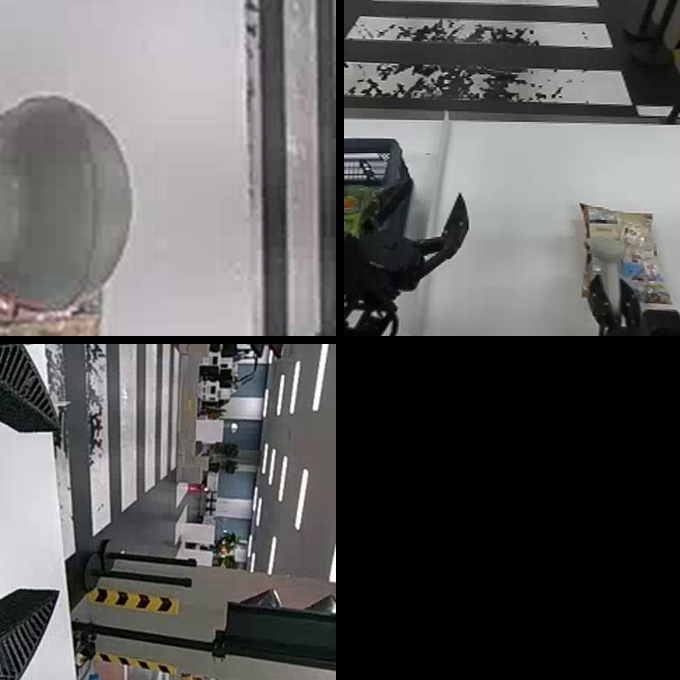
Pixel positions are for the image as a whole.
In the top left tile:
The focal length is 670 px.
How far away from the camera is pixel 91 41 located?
0.434 metres

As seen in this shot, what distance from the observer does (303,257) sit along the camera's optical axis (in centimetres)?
341.9

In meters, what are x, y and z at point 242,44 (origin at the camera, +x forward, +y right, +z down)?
(0.655, 0.068, -0.117)

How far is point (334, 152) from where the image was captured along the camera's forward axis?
157.86 inches

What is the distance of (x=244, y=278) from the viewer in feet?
2.096

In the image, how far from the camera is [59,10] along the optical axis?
406mm

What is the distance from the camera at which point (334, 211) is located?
397.1cm

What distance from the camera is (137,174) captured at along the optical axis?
18.70 inches

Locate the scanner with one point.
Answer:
[53,204]

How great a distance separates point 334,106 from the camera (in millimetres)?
4044

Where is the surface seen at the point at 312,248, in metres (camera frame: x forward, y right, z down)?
(3.569, 0.736, 0.421)
